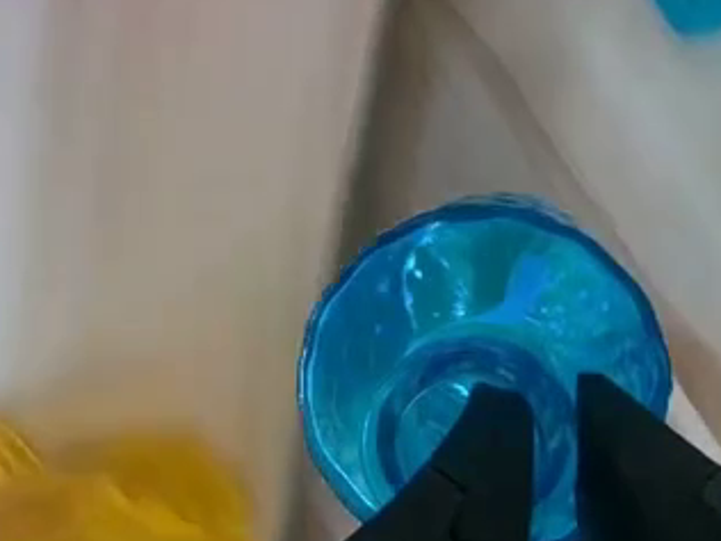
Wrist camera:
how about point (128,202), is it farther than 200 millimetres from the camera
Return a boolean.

true

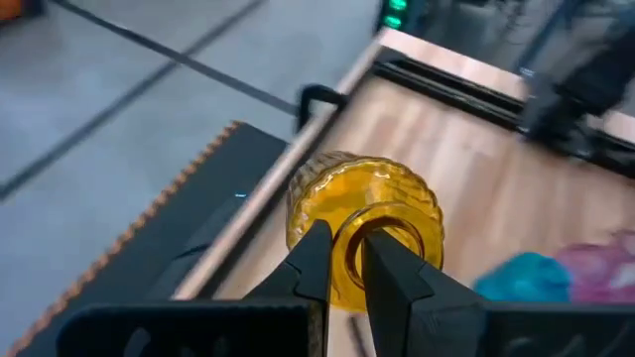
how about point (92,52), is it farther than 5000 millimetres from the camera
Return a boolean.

false

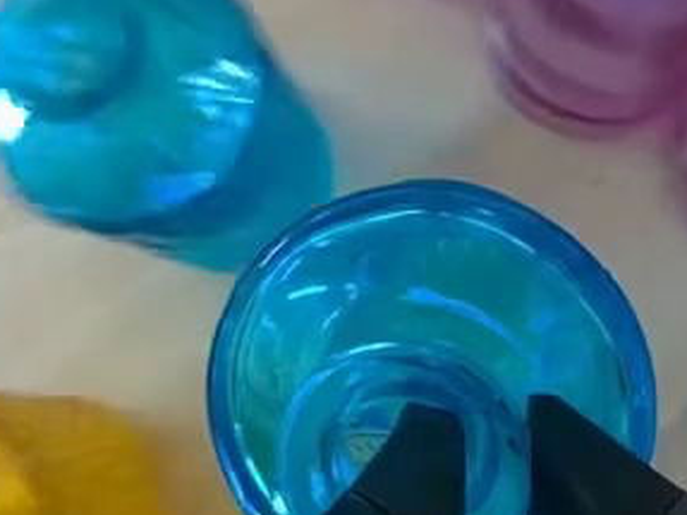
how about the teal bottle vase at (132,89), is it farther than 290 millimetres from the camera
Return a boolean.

false

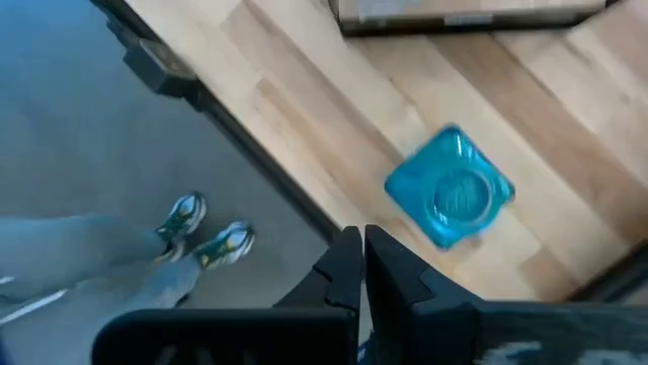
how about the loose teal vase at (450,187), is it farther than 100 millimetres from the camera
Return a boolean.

true

